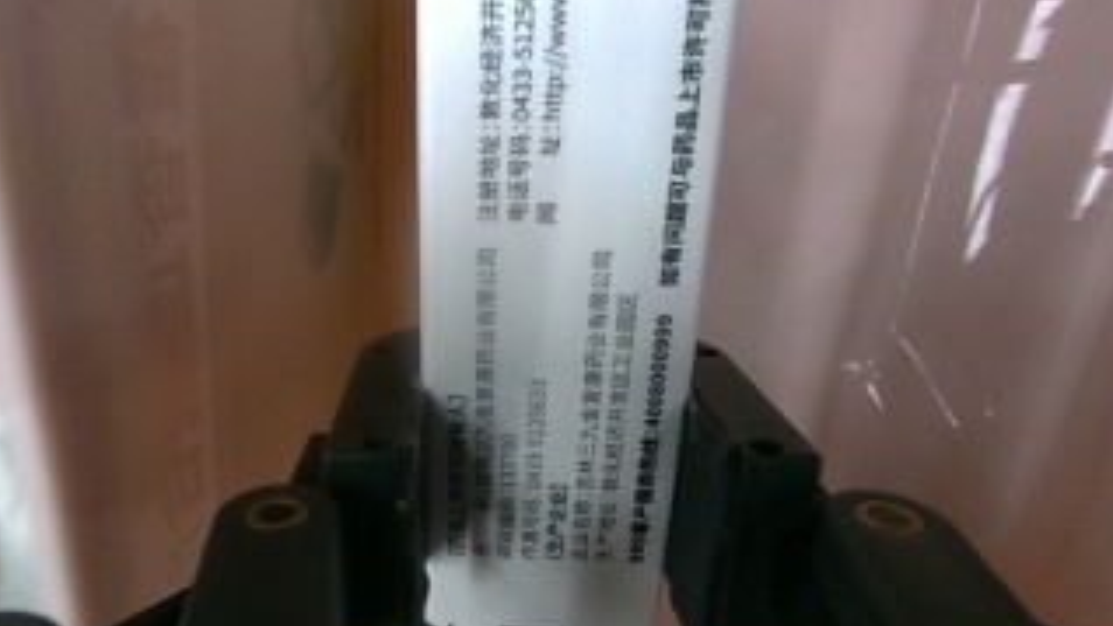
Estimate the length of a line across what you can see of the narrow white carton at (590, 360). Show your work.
Real span ≈ 3.0 cm
Edges: (421, 360), (691, 360)
Apparent span = 691 - 421 = 270 px
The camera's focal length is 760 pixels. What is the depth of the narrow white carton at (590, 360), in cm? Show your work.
Depth = focal length · real span / apparent span = 760 · 3.0 / 270 = 8.4 cm
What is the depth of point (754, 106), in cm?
15.6
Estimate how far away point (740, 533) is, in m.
0.078
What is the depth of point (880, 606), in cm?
6.0
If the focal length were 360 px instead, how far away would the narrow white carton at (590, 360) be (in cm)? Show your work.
Depth = focal length · real span / apparent span = 360 · 3.0 / 270 = 4.0 cm
